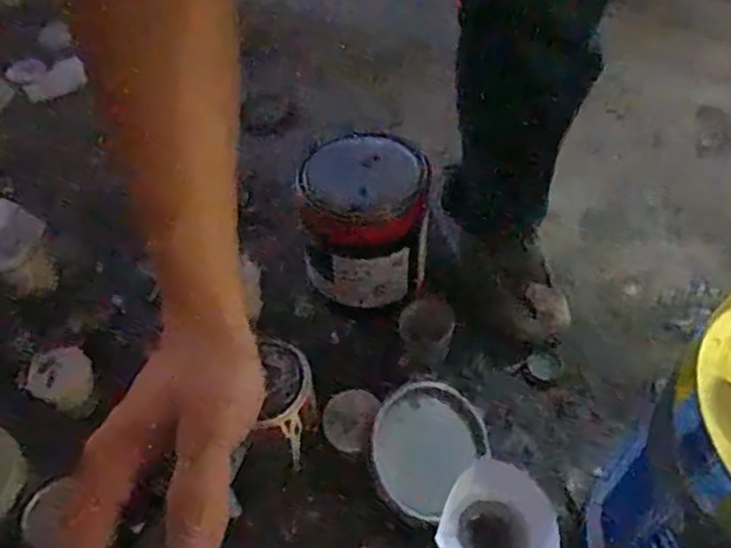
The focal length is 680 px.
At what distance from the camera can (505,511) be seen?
658 millimetres

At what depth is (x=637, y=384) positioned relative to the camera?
32.00 inches

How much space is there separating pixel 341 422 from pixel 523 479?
20.1cm

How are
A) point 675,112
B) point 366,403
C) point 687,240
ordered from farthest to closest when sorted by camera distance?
point 675,112
point 687,240
point 366,403

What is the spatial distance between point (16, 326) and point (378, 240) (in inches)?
15.81

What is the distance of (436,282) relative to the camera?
2.793 ft

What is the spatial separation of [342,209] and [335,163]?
0.057m

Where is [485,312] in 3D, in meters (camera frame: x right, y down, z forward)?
(0.147, 0.047, 0.833)

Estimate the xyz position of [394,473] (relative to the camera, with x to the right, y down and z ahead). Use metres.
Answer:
(0.030, 0.209, 0.712)

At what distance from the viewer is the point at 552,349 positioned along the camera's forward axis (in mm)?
827

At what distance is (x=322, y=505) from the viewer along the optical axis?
28.79 inches

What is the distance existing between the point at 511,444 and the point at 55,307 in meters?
0.539

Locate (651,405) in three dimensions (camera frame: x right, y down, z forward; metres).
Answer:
(0.337, 0.155, 0.799)

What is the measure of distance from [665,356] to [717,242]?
0.206 metres

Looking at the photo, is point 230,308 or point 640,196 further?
point 640,196

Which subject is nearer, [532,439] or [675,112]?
[532,439]

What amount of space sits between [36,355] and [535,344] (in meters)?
0.573

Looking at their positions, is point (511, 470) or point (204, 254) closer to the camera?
point (204, 254)

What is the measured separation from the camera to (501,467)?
0.681m

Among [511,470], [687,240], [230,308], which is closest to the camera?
[230,308]

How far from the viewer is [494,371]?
81.0cm

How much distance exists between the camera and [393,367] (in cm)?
83.2

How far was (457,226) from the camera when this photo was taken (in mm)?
854
